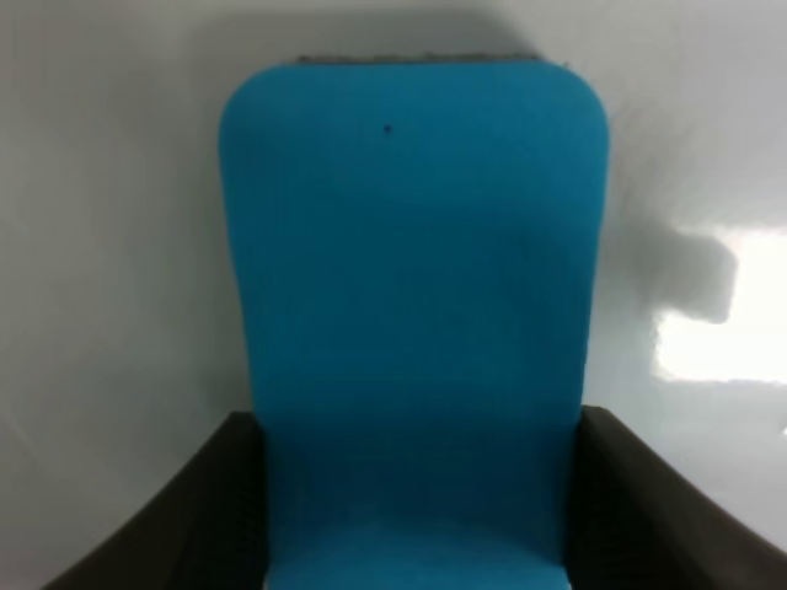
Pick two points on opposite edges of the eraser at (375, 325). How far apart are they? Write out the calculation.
Physical size ≈ 5.3 cm
Endpoints: (244, 325), (588, 325)
Size in pixels = 588 − 244 = 344 px
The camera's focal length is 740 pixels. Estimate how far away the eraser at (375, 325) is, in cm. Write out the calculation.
Distance = focal length × physical size ÷ size in pixels = 740 × 5.3 ÷ 344 = 11.4 cm
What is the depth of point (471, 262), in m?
0.11
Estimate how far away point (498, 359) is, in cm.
11.6
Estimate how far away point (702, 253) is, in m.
0.12
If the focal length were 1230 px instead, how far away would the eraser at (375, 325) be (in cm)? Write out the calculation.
Distance = focal length × physical size ÷ size in pixels = 1230 × 5.3 ÷ 344 = 19.0 cm
